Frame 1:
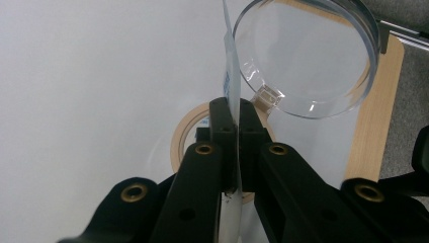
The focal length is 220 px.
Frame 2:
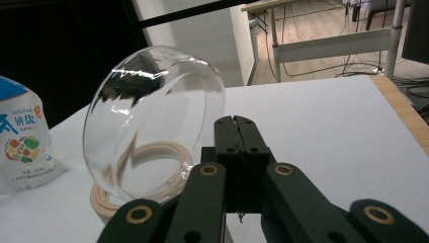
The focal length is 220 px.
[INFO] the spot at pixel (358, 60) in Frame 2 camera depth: 199.7 cm
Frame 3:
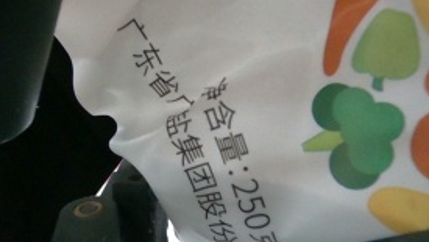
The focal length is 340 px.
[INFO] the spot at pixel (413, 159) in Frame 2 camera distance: 23.4 cm
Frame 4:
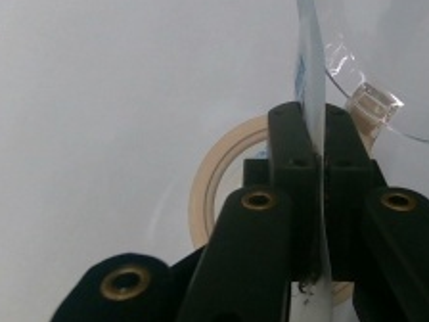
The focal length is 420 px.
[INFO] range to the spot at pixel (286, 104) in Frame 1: 14.7 cm
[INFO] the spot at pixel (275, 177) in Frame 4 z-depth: 8.8 cm
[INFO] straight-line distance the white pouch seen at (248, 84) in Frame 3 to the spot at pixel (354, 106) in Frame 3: 1.9 cm
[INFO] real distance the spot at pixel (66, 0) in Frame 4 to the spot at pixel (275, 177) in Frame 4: 26.9 cm
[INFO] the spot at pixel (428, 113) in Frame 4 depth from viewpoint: 13.5 cm
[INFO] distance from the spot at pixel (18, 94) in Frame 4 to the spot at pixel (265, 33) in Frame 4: 16.7 cm
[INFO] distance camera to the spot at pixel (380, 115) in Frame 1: 29.0 cm
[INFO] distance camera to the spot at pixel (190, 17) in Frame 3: 7.0 cm
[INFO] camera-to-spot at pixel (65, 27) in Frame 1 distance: 28.9 cm
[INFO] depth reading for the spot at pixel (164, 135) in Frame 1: 25.8 cm
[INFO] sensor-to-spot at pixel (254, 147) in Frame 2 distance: 8.5 cm
